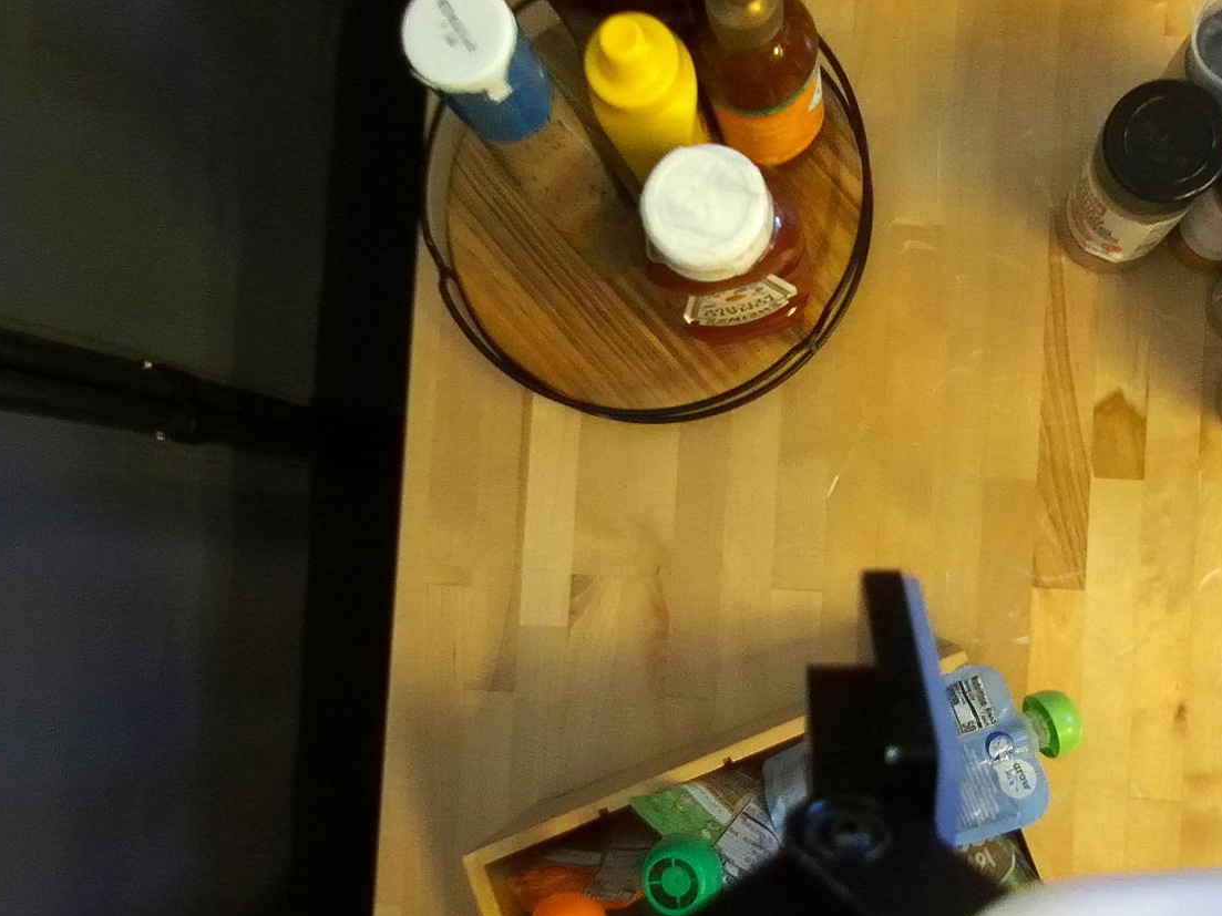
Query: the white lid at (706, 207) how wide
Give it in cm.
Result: 5 centimeters
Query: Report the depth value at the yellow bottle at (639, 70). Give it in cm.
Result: 48 centimeters
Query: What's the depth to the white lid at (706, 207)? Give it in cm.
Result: 47 centimeters
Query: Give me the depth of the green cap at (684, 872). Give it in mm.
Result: 479 millimeters
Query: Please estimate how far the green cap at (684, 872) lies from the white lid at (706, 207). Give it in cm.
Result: 27 centimeters
